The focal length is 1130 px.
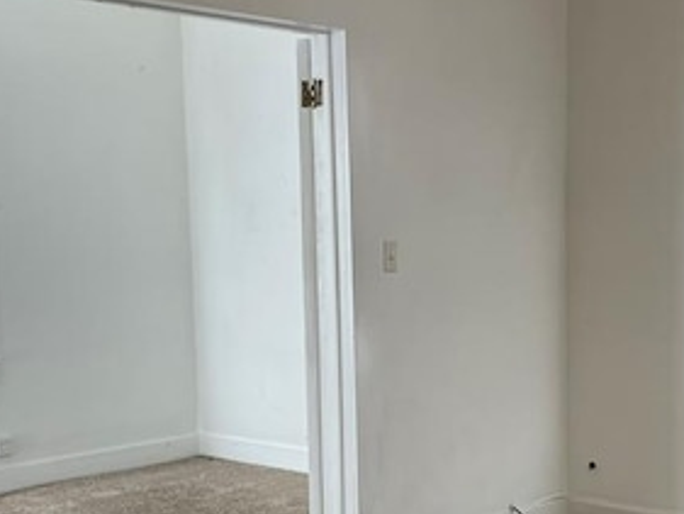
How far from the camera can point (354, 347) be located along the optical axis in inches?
164

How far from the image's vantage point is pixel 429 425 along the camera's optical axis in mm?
4439

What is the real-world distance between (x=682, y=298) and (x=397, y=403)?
1.31m

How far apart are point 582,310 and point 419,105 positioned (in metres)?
1.27

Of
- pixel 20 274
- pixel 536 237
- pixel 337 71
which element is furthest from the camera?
pixel 20 274

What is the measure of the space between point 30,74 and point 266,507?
2723 mm

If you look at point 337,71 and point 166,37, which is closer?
point 337,71

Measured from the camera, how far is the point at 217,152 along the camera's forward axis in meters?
6.95

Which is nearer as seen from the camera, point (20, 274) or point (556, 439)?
point (556, 439)

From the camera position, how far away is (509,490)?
4.79 m

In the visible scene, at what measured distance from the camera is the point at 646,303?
476 cm

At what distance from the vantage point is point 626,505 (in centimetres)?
483

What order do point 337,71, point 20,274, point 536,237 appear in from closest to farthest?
1. point 337,71
2. point 536,237
3. point 20,274

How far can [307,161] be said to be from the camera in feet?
14.1

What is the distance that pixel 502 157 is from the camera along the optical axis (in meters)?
4.75

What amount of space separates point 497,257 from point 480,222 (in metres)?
0.18

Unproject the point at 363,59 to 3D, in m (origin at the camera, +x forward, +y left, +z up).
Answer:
(4.19, -0.08, 0.71)

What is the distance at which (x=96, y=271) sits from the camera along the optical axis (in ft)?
21.9

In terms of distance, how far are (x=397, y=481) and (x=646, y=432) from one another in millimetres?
1189

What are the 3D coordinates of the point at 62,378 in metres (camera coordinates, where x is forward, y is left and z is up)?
(6.51, 1.57, -0.70)

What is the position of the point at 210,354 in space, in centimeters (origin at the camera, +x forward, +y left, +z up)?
(702, 80, -60)

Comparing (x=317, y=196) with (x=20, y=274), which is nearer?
(x=317, y=196)

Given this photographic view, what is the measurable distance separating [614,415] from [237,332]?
8.87ft
